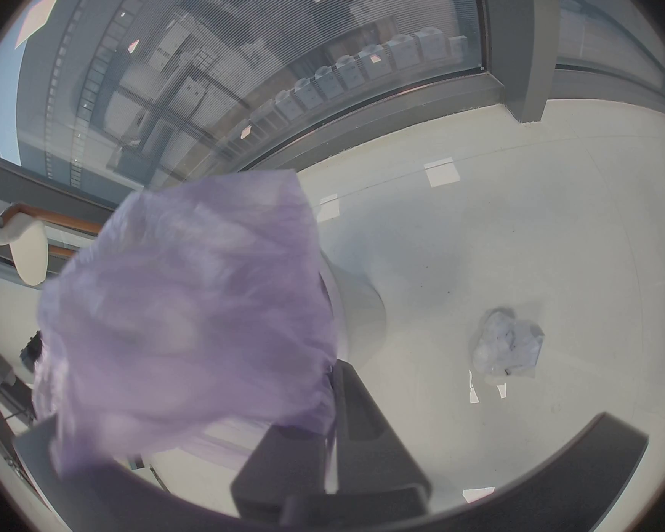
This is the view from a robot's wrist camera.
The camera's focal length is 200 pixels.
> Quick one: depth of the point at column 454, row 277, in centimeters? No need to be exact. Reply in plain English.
Estimated at 31 centimetres.
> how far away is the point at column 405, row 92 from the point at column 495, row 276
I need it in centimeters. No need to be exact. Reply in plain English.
They're about 42 centimetres apart.
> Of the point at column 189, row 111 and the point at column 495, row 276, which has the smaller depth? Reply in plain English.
The point at column 495, row 276 is nearer the lens.
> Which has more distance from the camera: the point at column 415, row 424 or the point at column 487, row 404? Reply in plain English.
The point at column 415, row 424 is deeper.
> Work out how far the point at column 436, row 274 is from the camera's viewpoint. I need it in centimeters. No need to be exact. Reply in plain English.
Roughly 32 centimetres.
